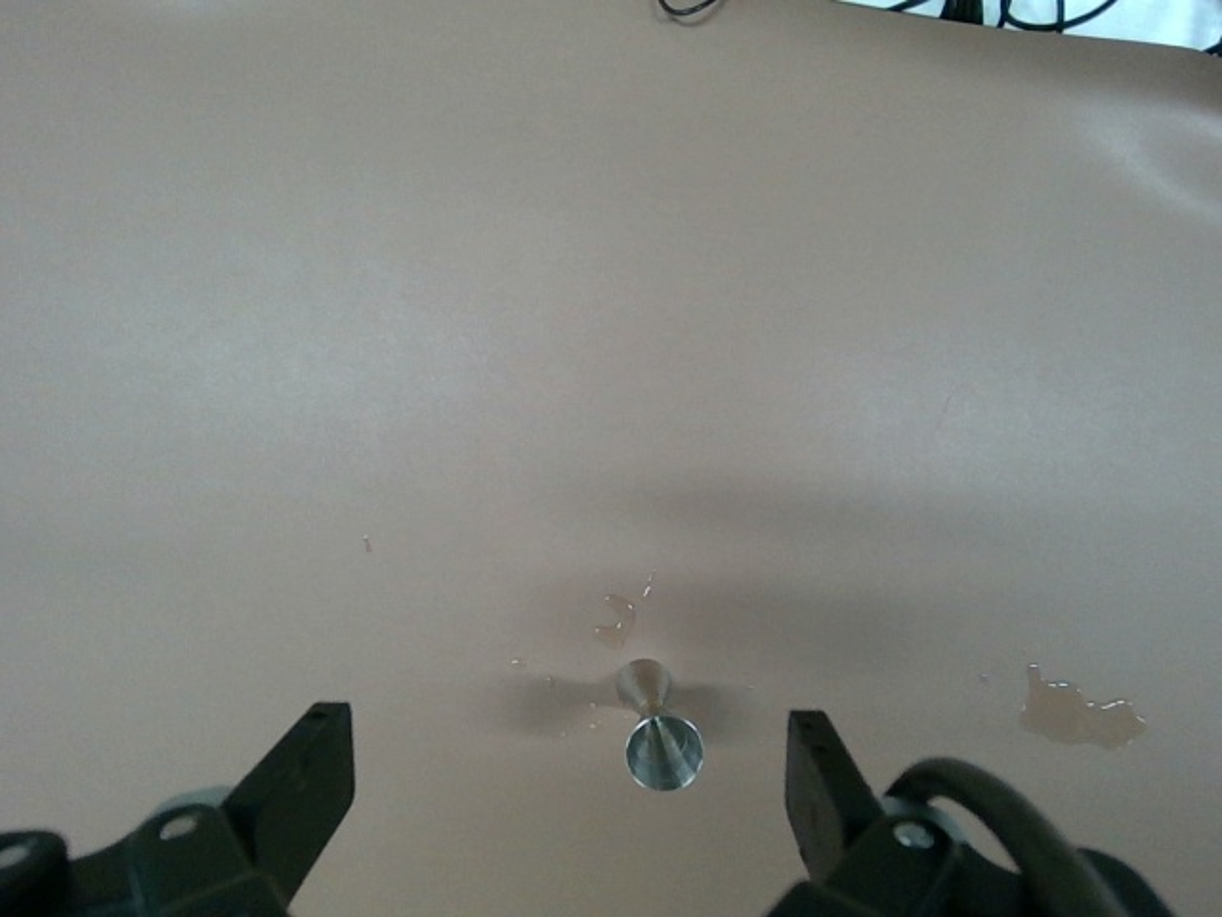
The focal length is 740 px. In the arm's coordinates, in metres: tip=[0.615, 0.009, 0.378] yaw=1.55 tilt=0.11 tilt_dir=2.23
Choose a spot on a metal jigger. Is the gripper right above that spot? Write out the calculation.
Metal jigger: at (663, 753)
Going straight down, the gripper lands at: (560, 540)
Gap right in the picture ~ 0.062 m
Gap up in the picture ~ -0.123 m
Picture right, in the arm's axes = (cos(yaw), sin(yaw)) = (cos(1.55), sin(1.55)) = (0.021, 1.000)
Picture up, in the arm's axes = (-sin(yaw), cos(yaw)) = (-1.000, 0.021)
Move = gap right * picture right + gap up * picture up = 0.062 * (0.021, 1.000) + (-0.123) * (-1.000, 0.021) = (0.124, 0.059) m
Target = tip + move = (0.615, 0.009) + (0.124, 0.059) = (0.739, 0.068) m
Length of the move = sqrt(0.124**2 + 0.059**2) = 0.137 m
Lined up (within 0.02 m)? 0.137 >= 0.02, so no
